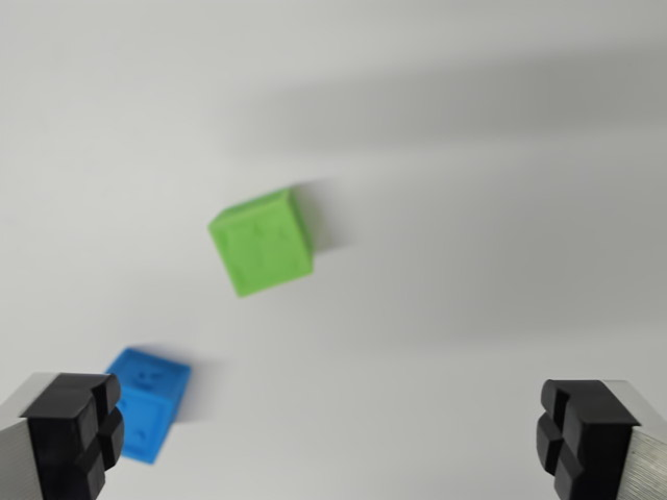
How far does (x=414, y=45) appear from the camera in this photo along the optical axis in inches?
14.26

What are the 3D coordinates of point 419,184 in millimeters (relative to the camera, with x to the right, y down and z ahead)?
(57, -49, 387)

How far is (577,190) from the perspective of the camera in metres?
0.39

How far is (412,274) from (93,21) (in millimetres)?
283

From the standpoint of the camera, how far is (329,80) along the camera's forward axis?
0.37 m

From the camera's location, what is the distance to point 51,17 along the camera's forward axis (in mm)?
352

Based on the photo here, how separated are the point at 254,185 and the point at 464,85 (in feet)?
0.54

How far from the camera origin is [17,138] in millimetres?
372

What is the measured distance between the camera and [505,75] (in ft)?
1.21

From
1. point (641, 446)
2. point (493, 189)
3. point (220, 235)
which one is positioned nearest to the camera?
point (641, 446)

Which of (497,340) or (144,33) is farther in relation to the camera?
(497,340)

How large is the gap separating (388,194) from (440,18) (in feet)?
0.41

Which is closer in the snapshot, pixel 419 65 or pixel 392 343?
pixel 419 65

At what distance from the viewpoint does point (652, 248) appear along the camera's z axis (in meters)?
0.40

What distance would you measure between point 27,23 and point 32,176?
0.337 ft

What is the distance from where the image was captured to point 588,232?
15.74 inches

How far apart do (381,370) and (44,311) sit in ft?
0.87

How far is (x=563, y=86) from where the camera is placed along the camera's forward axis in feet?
1.22

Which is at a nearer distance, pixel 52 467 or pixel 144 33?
pixel 52 467

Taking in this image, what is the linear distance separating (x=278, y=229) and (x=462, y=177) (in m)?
0.14

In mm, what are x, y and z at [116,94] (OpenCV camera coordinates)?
(-156, -109, 366)

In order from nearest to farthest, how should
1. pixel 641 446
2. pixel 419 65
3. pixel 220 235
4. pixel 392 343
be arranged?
pixel 641 446
pixel 220 235
pixel 419 65
pixel 392 343

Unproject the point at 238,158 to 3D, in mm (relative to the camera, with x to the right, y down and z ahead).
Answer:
(-75, -67, 379)
